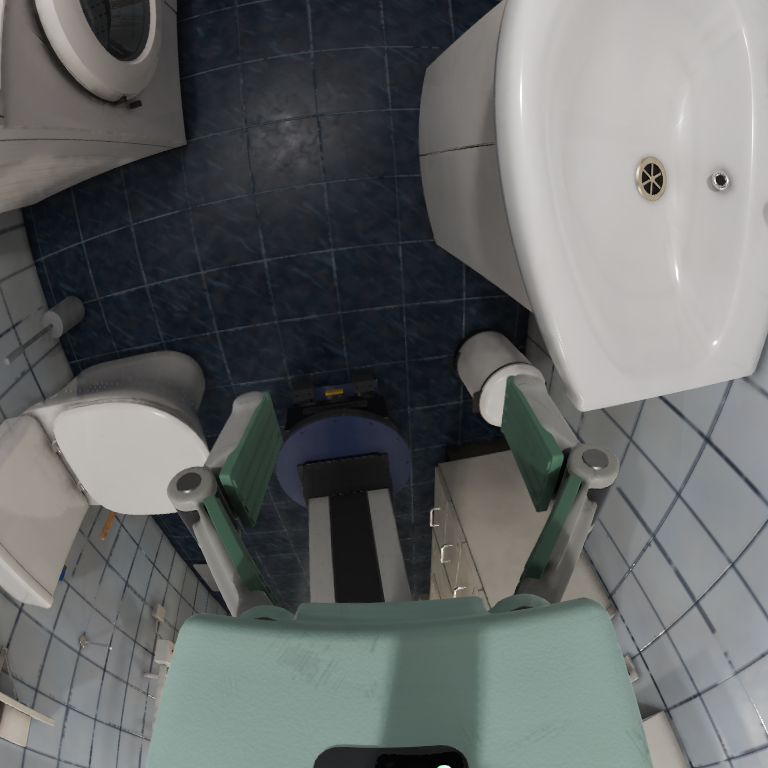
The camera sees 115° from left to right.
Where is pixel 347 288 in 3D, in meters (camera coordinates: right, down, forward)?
(-0.110, -0.288, 1.125)

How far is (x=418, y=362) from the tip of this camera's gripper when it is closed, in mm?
1165

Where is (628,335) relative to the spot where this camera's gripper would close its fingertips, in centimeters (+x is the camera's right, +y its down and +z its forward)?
(29.5, -7.1, 26.1)

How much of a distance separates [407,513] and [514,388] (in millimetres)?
1683

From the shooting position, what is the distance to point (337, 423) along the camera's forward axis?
108.2 cm

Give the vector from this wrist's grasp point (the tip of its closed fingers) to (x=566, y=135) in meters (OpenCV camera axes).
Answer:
(0.186, -0.268, 0.168)

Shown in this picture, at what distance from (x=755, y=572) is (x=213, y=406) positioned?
156.1cm

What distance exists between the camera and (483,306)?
1.218 metres

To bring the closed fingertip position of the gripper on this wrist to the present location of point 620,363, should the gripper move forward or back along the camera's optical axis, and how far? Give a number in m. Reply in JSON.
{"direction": "forward", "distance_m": 0.230}

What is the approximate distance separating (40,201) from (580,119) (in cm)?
143.9

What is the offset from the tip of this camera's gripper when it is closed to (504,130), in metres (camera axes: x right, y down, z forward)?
(0.091, -0.208, 0.104)

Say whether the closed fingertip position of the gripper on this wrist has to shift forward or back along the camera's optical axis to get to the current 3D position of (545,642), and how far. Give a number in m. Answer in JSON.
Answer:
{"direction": "back", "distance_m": 0.093}

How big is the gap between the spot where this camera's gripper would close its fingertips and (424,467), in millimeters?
1466

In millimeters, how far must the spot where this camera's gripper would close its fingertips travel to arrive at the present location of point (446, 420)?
1332

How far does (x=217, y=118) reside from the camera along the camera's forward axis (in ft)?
2.632

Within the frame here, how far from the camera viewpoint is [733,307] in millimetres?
342

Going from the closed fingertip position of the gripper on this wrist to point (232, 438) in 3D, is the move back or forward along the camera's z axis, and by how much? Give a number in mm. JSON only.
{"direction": "back", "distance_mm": 25}

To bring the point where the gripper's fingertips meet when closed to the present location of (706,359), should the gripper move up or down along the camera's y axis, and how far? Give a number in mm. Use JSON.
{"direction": "up", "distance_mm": 45}

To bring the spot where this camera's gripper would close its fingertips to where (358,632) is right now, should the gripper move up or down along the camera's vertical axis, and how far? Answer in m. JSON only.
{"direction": "down", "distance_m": 0.025}

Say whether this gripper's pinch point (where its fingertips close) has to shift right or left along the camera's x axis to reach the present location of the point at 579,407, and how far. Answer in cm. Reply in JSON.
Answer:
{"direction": "right", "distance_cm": 21.1}
